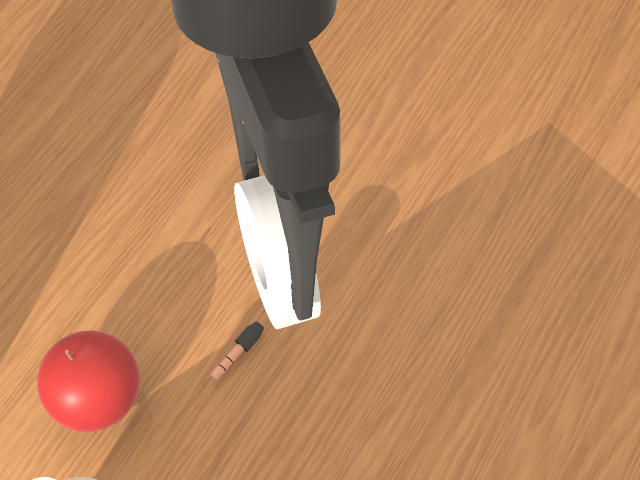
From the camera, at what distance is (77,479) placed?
1.987ft

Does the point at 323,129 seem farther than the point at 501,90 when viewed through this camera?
No

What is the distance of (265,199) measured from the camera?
46.0 cm

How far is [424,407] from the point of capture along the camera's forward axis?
0.708m

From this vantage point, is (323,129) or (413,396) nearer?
(323,129)

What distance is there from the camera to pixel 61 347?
712 millimetres

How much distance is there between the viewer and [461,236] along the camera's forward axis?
0.779 meters

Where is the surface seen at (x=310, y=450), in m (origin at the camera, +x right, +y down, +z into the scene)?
(-0.006, 0.138, 0.705)

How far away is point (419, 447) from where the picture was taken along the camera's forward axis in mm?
693

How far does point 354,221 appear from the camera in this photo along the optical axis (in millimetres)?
803

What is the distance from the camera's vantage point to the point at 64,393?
0.696 m

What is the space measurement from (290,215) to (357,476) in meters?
0.348

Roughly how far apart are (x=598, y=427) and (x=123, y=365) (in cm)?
30.9

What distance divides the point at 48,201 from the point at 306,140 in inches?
22.31

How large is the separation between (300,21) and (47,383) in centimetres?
42.6

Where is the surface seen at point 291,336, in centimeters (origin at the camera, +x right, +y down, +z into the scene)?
(-2.0, 6.8, 75.7)

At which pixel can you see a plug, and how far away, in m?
(242,344), 0.747 m

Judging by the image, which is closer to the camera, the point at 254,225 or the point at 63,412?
the point at 254,225
